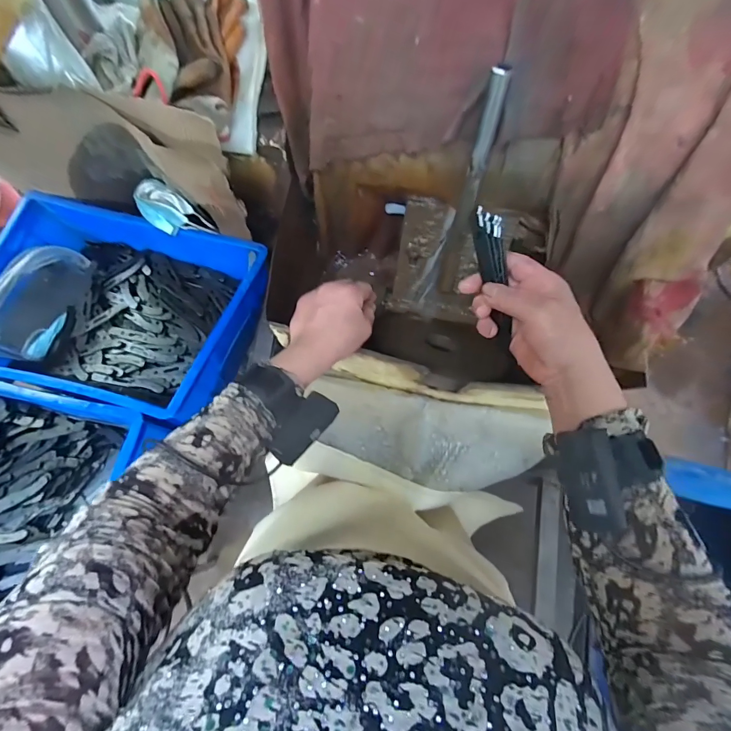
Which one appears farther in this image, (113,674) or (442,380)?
(442,380)

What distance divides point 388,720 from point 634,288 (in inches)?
20.25

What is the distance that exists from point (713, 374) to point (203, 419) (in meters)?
1.819

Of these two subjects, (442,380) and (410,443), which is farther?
(410,443)

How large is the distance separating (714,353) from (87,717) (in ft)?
6.415

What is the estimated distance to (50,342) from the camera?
64.2 cm

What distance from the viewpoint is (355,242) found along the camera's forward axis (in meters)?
0.666

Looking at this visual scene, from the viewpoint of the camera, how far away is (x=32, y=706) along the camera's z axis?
15.4cm

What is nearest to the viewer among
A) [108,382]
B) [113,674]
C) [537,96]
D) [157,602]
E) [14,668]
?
[14,668]

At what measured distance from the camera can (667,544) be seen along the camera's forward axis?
0.863 ft

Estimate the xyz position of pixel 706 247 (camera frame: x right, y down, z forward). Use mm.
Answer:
(370, -129, 413)

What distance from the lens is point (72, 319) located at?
65.3 centimetres

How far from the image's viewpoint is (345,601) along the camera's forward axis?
0.674ft

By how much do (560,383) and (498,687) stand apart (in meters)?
0.215

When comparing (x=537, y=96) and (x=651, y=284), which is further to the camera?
(x=651, y=284)

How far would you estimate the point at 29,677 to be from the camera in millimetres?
162

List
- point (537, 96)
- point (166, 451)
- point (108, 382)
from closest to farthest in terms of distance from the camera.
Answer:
1. point (166, 451)
2. point (537, 96)
3. point (108, 382)

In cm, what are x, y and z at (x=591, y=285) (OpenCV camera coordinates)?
(31.4, -11.0, 52.7)

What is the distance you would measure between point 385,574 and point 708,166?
1.664ft

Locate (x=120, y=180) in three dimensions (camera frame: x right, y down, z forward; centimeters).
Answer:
(-38.0, -28.8, 59.1)

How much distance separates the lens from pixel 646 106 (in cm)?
39.1

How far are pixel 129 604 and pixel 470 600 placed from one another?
0.192 meters

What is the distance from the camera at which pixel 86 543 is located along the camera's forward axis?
23.0 cm
